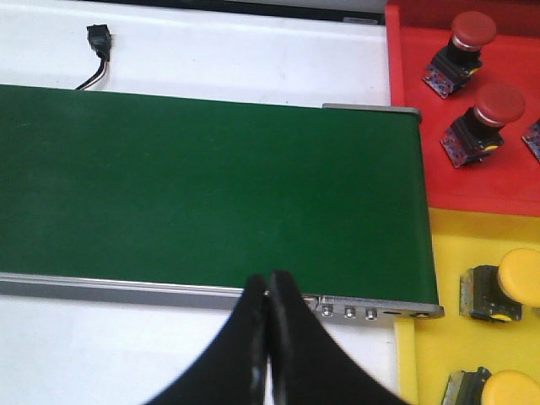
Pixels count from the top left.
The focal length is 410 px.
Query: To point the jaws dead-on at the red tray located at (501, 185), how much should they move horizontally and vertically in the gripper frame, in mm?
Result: Right: 206 millimeters, then down: 55 millimeters
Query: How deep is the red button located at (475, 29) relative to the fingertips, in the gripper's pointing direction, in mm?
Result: Roughly 288 millimeters
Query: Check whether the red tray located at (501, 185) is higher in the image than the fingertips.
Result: Yes
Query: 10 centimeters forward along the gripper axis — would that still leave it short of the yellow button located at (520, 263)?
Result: Yes
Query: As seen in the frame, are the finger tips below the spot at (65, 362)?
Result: No
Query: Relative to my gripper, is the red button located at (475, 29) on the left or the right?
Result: Right
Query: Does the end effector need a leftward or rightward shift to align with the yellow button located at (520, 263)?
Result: Right
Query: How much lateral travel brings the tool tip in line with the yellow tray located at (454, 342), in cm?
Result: Right: 13.8 centimeters
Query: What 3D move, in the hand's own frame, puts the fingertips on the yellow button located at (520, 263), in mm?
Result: Right: 158 millimeters, then down: 65 millimeters, then forward: 138 millimeters
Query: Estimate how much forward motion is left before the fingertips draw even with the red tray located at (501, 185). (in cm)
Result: Roughly 26.0 centimeters
